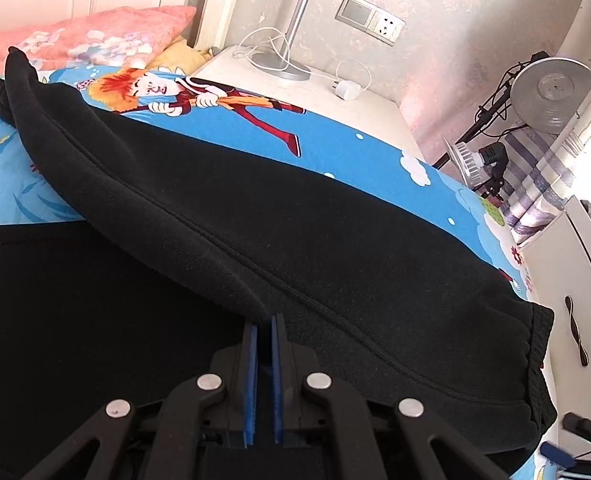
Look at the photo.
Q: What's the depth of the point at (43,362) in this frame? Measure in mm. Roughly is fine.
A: 115 mm
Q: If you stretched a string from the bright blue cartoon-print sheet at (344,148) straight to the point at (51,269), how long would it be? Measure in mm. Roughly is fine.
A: 370 mm
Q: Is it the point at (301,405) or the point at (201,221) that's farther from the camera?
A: the point at (201,221)
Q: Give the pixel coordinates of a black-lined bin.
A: I can't answer that: there isn't a black-lined bin in the photo.
